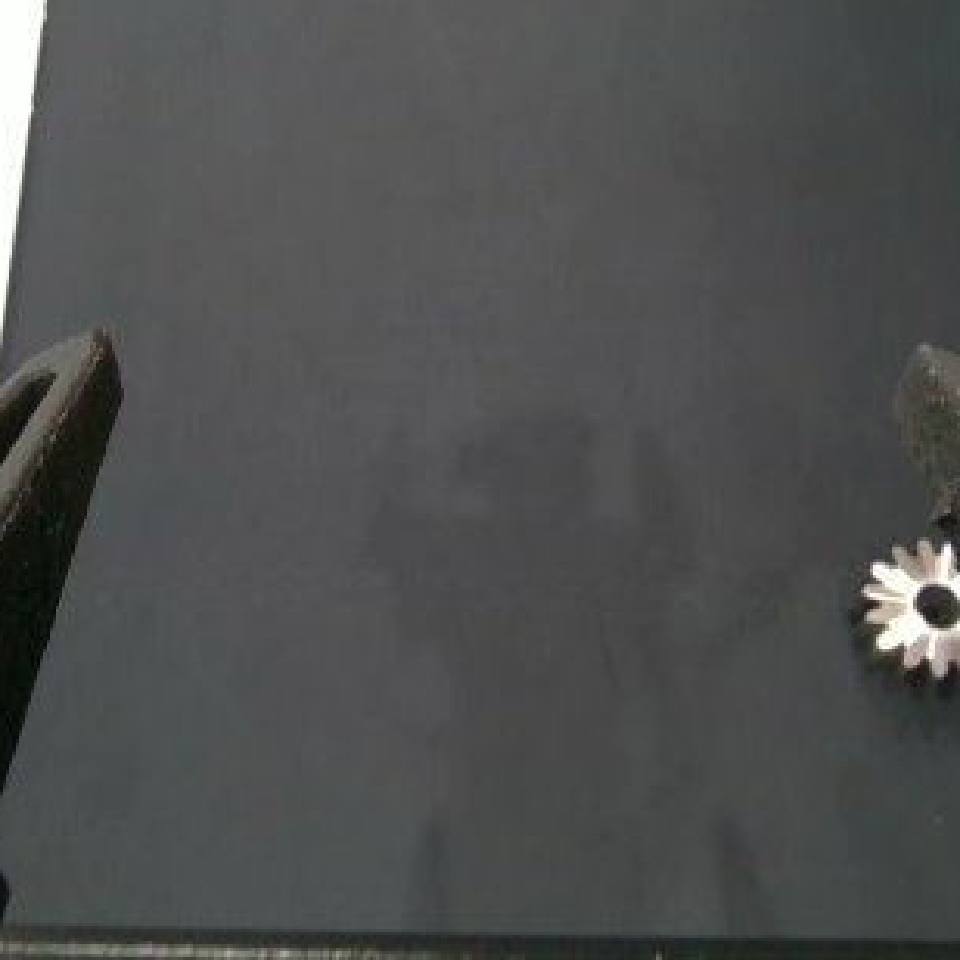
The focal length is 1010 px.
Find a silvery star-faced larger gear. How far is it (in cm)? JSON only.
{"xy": [918, 591], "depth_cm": 36.4}
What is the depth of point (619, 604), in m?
0.410
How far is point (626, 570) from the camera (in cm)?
41.6
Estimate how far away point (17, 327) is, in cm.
52.9
